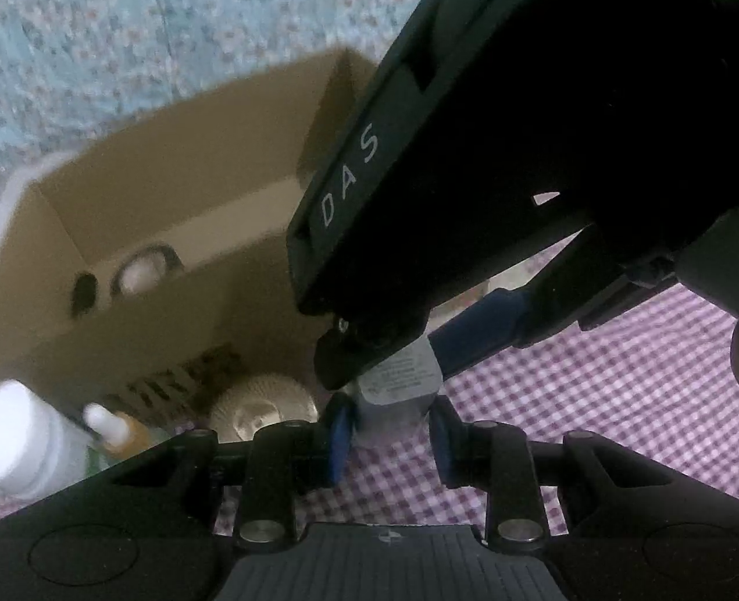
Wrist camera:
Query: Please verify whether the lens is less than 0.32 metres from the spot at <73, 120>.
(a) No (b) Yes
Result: (a)
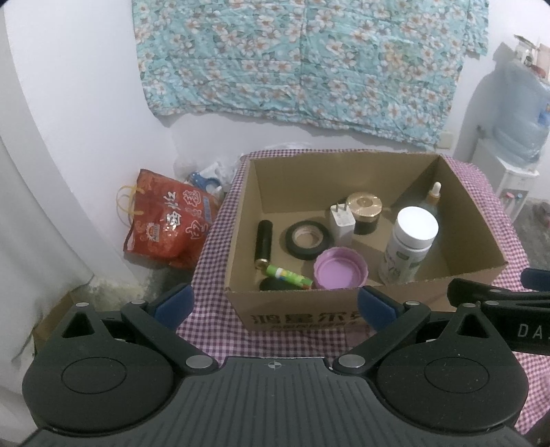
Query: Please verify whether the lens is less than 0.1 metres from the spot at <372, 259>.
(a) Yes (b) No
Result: (b)
